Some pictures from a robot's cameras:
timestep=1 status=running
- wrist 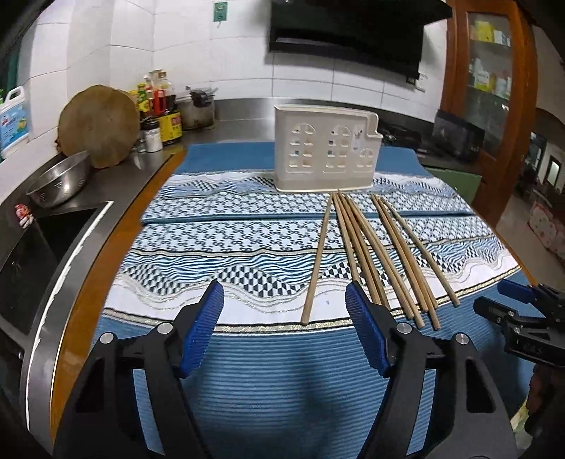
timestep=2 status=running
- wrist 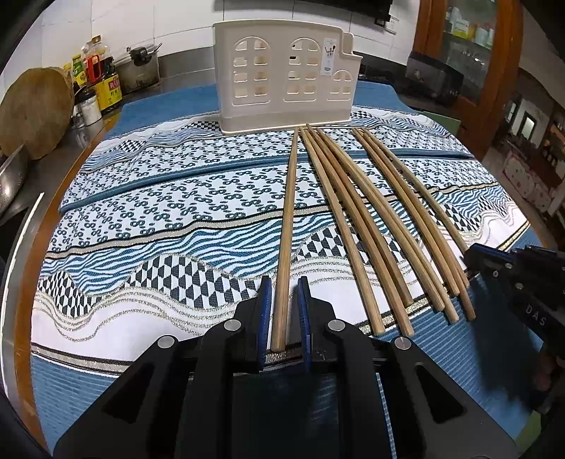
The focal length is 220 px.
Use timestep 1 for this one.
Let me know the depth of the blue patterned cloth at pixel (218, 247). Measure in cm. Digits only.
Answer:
27
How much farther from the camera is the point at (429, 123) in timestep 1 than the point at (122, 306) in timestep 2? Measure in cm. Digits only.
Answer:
103
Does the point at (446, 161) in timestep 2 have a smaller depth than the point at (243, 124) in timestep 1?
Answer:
Yes
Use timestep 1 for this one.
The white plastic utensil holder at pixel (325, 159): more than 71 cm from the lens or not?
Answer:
No
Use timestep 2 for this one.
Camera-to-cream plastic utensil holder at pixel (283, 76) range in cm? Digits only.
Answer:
21
